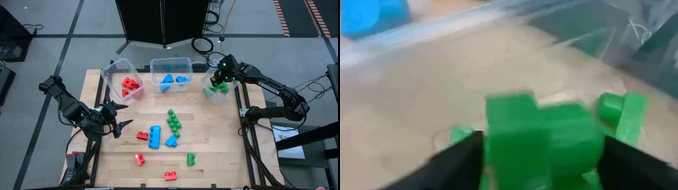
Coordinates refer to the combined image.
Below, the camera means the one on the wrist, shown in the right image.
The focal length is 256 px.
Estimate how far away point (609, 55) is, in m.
0.274
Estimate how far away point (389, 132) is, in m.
0.259
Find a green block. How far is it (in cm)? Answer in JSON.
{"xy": [539, 143], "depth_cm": 8.4}
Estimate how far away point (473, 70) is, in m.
0.273
